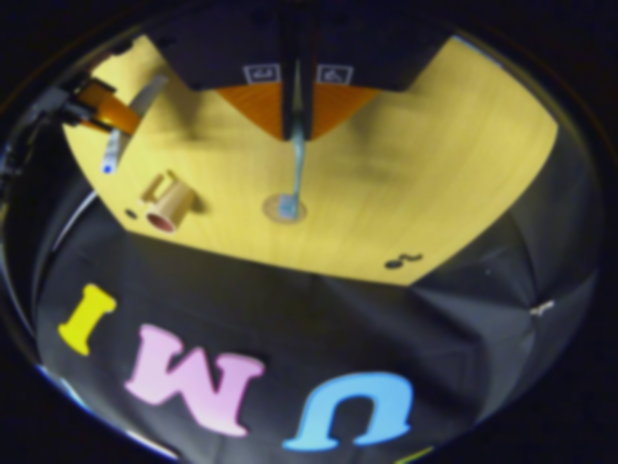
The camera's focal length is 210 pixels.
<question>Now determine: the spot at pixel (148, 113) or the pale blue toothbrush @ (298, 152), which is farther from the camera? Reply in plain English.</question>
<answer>Of the spot at pixel (148, 113) and the pale blue toothbrush @ (298, 152), the more distant from the viewpoint is the spot at pixel (148, 113).</answer>
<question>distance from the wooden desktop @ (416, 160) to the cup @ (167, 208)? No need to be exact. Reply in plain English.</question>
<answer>distance from the wooden desktop @ (416, 160) to the cup @ (167, 208) is roughly 44 cm</answer>
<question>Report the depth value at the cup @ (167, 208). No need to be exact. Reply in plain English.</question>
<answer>In camera coordinates, the cup @ (167, 208) has a depth of 33 cm.</answer>
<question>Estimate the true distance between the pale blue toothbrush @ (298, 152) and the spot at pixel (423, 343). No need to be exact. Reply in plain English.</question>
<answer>The 3D distance between the pale blue toothbrush @ (298, 152) and the spot at pixel (423, 343) comes to 61 cm.</answer>
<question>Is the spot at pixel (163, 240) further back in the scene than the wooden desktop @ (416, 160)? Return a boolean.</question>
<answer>True</answer>
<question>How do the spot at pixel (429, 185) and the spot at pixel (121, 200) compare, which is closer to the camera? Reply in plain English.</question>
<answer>Depth-wise, of the spot at pixel (429, 185) and the spot at pixel (121, 200), the nearer is the spot at pixel (429, 185).</answer>
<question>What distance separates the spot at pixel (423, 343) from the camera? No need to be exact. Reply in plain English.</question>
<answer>From the viewpoint of this photo, the spot at pixel (423, 343) is 43 cm away.</answer>
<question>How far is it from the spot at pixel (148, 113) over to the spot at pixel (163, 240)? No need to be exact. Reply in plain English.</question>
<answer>The segment joining the spot at pixel (148, 113) and the spot at pixel (163, 240) has a length of 53 cm.</answer>
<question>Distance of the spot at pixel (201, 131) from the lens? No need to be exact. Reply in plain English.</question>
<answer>The distance between the lens and the spot at pixel (201, 131) is 26 cm.</answer>
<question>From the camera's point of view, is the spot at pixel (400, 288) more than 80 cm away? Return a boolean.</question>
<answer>False</answer>
